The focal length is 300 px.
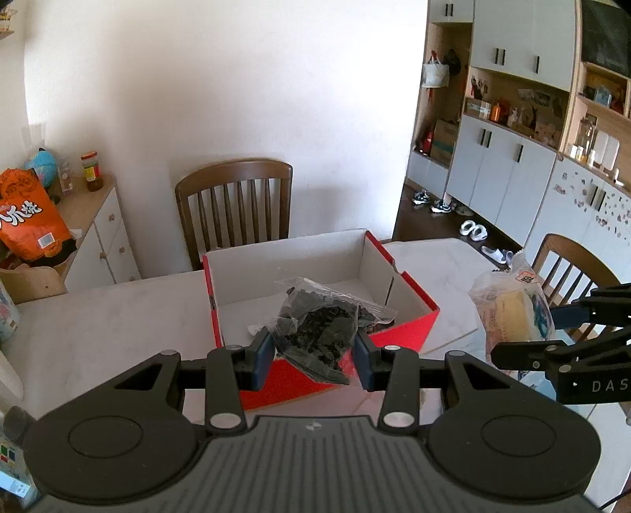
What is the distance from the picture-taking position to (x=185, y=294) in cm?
49.5

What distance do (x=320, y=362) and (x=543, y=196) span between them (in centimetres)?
225.5

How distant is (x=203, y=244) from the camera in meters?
1.094

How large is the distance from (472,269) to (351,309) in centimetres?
59.6

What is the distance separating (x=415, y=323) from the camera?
0.341 meters

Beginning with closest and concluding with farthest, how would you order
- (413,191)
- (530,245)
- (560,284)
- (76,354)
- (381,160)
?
(76,354) < (560,284) < (381,160) < (530,245) < (413,191)

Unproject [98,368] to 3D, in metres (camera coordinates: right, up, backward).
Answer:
(-0.329, -0.161, -0.345)

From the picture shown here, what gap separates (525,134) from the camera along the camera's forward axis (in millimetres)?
1701

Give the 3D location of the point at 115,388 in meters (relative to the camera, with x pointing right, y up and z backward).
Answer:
(-0.056, -0.035, -0.064)

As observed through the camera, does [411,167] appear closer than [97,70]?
No

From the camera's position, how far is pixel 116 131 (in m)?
0.797

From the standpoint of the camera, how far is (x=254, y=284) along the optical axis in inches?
18.91

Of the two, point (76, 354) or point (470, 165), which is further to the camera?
point (470, 165)

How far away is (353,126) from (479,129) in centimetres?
157.7

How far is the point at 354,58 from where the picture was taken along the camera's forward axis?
943 millimetres

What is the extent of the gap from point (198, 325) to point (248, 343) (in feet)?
0.297

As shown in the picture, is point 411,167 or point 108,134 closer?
point 108,134

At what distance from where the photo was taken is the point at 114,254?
32.55 inches

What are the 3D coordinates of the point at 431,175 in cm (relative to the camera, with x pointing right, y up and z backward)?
(119.0, 87.7, -269.5)

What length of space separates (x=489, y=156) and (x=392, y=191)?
4.223 ft

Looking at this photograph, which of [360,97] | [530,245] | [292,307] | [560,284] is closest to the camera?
[292,307]

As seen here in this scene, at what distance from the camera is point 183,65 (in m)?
0.763

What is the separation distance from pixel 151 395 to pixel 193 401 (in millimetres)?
328
